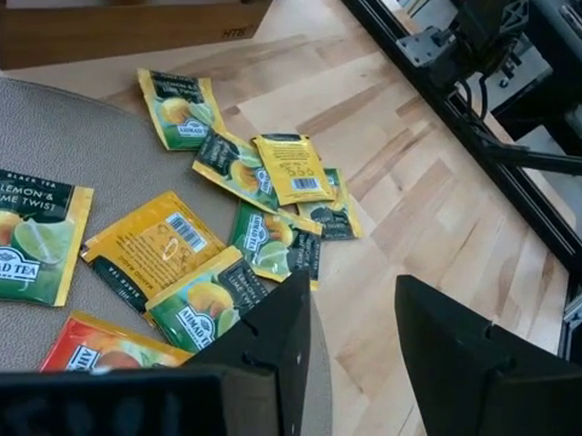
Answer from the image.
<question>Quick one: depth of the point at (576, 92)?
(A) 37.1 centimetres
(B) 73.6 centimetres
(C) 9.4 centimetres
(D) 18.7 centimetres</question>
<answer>(B) 73.6 centimetres</answer>
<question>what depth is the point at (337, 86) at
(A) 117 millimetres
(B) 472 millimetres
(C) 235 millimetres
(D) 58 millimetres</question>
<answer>(B) 472 millimetres</answer>
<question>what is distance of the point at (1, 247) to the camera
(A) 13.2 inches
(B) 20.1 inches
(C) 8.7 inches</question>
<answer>(C) 8.7 inches</answer>
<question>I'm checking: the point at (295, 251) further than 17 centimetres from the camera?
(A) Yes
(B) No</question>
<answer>(A) Yes</answer>
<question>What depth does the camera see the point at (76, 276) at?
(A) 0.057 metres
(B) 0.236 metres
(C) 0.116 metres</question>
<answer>(B) 0.236 metres</answer>
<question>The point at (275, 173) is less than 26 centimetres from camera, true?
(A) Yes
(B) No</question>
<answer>(B) No</answer>
